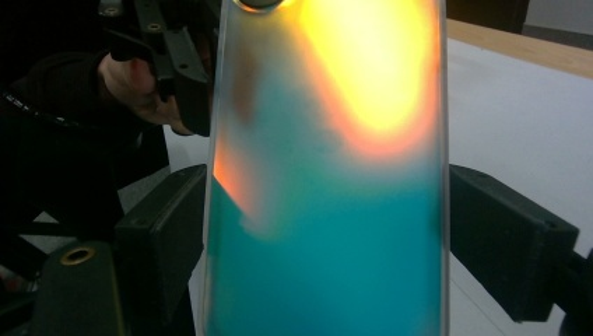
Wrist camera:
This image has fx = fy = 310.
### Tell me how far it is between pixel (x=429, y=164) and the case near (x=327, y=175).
about 2.6 cm

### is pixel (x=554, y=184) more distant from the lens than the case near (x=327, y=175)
yes

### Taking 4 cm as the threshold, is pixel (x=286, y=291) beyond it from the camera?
yes

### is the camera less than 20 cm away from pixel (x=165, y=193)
yes

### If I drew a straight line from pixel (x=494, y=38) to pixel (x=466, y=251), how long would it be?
about 56.3 cm

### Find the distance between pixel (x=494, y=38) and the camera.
about 50.3 cm

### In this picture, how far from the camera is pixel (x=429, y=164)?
about 7.8 cm

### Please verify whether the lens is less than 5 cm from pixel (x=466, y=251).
no

